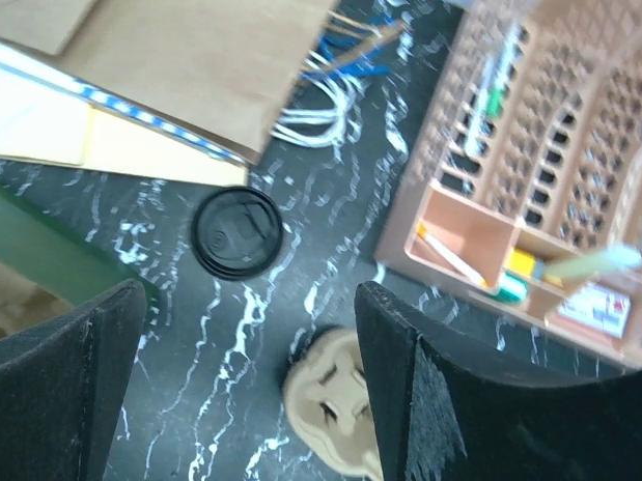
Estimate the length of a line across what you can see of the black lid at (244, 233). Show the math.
Physical size ≈ 8.3 cm
Edges: (191, 233), (282, 233)
Apparent size = 282 − 191 = 91 px
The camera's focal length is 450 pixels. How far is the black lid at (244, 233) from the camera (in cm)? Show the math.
Distance from the camera = focal length × physical size / apparent size = 450 × 8.3 / 91 = 41.0 cm
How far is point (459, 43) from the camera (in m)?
0.48
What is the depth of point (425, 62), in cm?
48.3
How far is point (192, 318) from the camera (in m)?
0.43
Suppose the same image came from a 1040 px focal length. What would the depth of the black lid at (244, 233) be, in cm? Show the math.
Distance from the camera = focal length × physical size / apparent size = 1040 × 8.3 / 91 = 94.9 cm
